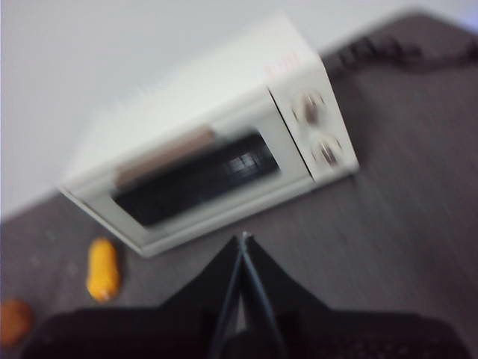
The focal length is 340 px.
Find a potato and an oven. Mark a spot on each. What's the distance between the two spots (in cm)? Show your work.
Potato: pixel (13, 321), depth ≈ 54.6 cm
Oven: pixel (210, 157), depth ≈ 42.9 cm
Difference in the image plane ≈ 42.1 cm
Depth difference = 54.6 - 42.9 = 11.7 cm
Straight-line distance = √(difference in the image plane² + depth difference²) = √(42.1² + 11.7²) = 43.7 cm
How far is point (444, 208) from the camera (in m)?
0.40
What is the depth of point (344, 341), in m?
0.05
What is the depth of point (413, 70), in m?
0.60
